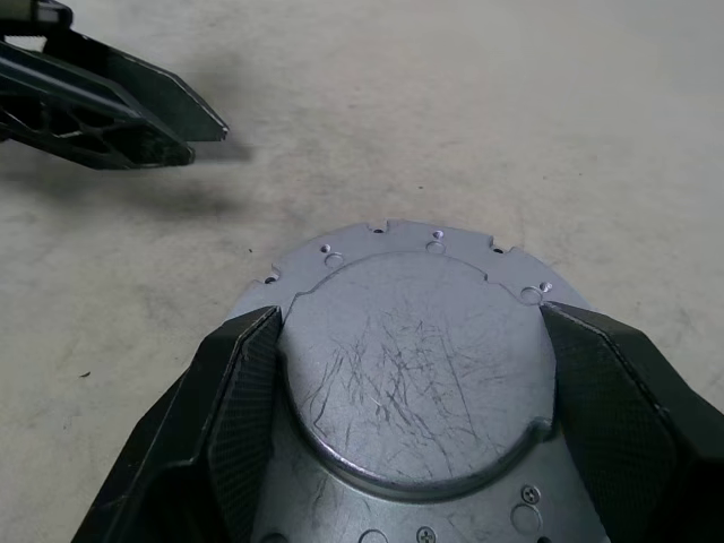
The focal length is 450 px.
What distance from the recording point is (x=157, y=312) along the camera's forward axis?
0.131 m

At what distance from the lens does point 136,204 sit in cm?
15.8

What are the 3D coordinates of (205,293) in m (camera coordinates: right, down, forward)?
(-0.046, 0.006, 0.135)

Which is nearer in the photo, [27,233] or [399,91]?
[27,233]

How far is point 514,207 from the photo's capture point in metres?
0.160

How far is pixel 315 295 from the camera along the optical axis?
105 mm

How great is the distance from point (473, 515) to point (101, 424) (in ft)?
0.294

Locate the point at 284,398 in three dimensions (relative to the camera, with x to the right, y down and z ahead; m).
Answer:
(-0.015, 0.026, 0.092)

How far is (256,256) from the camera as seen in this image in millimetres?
144

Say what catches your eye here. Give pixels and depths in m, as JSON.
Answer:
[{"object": "lid", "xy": [419, 339], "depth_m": 0.096}]

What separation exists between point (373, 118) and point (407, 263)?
0.347ft

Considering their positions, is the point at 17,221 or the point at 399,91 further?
the point at 399,91

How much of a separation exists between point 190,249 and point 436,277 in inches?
3.27

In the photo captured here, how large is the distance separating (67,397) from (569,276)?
0.478ft

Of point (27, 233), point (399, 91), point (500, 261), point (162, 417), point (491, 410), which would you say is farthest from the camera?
point (399, 91)

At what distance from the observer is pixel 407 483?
0.078 meters

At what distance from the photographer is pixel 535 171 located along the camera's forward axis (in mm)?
172

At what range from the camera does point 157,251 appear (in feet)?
0.477
